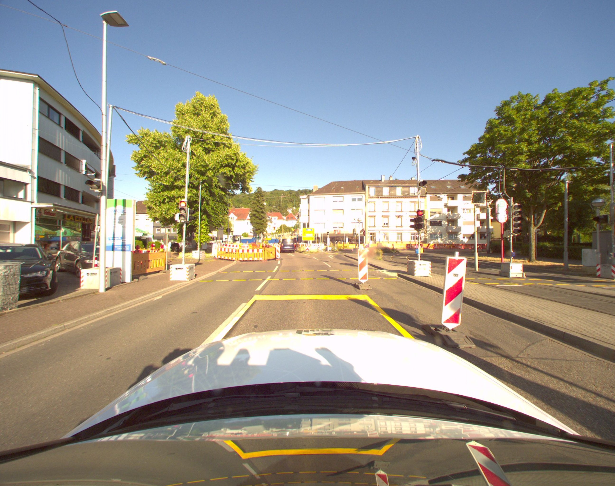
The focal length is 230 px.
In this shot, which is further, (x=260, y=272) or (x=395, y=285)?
(x=260, y=272)

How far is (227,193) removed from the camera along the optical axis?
20.8 metres

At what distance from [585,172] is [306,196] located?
44326 mm

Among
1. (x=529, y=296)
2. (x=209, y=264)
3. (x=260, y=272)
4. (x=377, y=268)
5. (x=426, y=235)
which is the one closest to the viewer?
(x=529, y=296)

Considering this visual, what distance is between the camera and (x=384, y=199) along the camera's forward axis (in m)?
50.8

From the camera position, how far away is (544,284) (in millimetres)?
8427

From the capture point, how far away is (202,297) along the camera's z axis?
6.39m

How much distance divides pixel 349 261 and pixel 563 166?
14.4 metres

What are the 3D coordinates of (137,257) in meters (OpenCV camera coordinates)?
(-7.40, 0.66, 9.75)

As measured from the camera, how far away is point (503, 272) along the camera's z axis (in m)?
10.9

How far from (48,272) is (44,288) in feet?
1.42

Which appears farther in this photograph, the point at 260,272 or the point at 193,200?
the point at 193,200

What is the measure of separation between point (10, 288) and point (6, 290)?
0.19ft

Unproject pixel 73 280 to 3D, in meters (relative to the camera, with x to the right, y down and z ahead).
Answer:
(-9.17, 1.46, 8.87)

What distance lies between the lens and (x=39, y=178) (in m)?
15.6

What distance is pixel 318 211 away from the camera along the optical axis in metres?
53.2

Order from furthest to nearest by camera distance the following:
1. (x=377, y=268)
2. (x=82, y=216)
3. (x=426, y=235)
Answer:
1. (x=426, y=235)
2. (x=82, y=216)
3. (x=377, y=268)

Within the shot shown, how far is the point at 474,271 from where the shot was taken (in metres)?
12.2

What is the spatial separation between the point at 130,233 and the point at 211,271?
4.63 m

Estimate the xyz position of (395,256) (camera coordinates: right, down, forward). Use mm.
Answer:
(8610, 1551, 23680)

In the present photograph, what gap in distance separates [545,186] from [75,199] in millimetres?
35087

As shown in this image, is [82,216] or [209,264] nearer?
[209,264]

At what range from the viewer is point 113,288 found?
7297 millimetres
